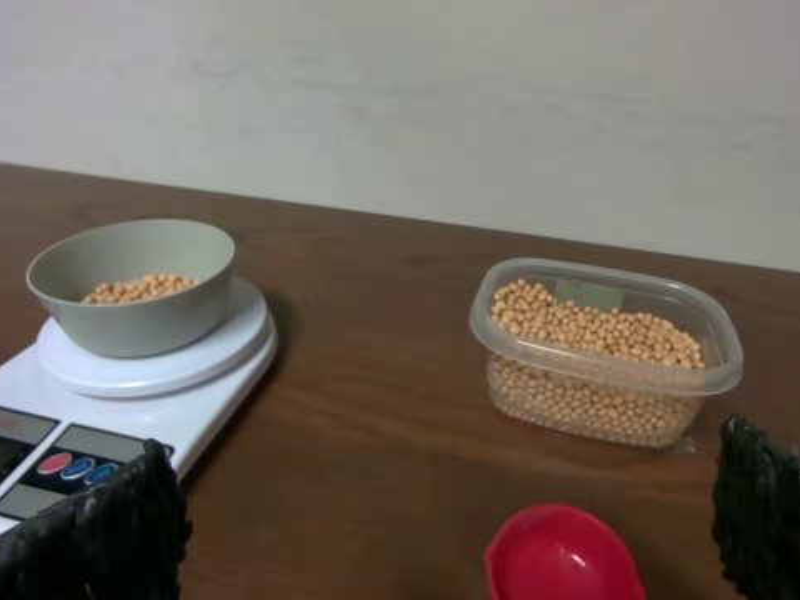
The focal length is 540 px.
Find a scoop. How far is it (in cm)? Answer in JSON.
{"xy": [559, 557], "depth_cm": 25.4}
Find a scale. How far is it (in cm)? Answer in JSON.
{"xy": [50, 422], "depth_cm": 30.1}
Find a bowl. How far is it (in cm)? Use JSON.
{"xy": [125, 250], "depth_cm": 38.2}
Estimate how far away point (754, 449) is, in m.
0.084
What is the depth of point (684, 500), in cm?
30.7
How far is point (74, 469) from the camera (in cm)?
27.8
